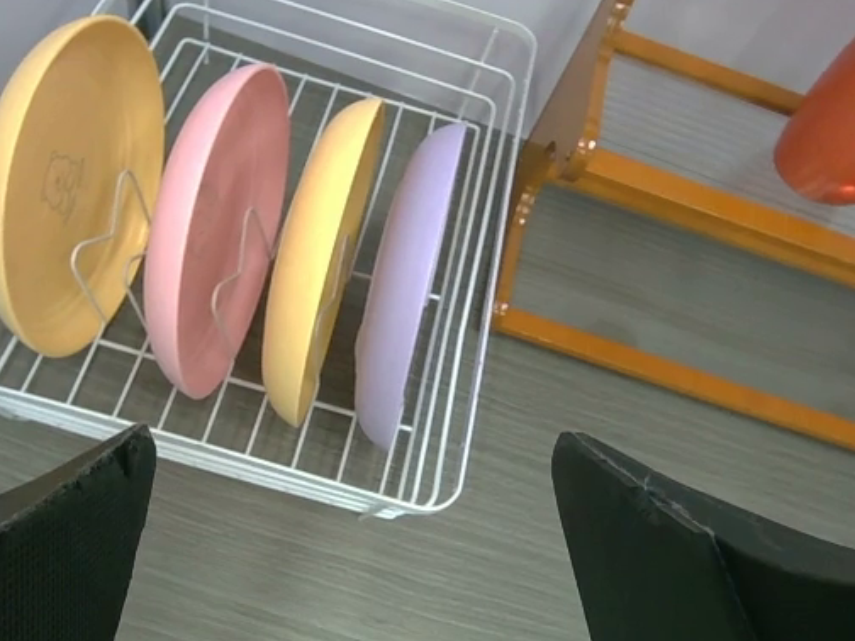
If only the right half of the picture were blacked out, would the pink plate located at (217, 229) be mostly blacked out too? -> no
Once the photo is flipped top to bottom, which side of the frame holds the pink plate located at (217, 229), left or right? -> left
